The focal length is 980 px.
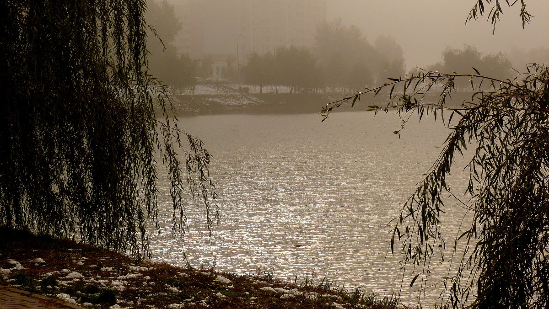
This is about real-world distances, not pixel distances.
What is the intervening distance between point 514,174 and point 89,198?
23.5 ft

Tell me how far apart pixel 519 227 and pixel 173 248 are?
39.7 feet

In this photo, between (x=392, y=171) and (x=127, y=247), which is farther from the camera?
(x=392, y=171)

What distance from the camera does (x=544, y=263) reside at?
22.6 feet

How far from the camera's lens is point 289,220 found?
22797mm

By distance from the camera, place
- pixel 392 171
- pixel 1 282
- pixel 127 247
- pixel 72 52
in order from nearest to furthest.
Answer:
pixel 1 282 → pixel 72 52 → pixel 127 247 → pixel 392 171

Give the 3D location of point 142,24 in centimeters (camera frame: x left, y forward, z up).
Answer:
(180, 1337, 176)

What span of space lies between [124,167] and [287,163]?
1128 inches

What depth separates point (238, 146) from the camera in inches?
2132

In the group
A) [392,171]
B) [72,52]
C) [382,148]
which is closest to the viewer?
[72,52]

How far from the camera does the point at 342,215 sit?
78.1 feet

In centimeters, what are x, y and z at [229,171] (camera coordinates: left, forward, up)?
(170, 3753, -64)

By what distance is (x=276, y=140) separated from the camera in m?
62.1

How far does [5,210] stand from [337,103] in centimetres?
683

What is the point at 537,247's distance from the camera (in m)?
6.99

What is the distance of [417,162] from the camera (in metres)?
42.2

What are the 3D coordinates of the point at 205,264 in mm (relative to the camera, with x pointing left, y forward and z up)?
(1136, 16234, -1823)

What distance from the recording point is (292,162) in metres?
42.7

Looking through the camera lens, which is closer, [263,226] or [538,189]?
[538,189]

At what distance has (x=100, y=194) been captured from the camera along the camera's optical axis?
42.8 ft

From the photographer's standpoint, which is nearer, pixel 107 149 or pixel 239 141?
pixel 107 149

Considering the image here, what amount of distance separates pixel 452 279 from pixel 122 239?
6593 mm

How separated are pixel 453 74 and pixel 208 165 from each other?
3354 centimetres
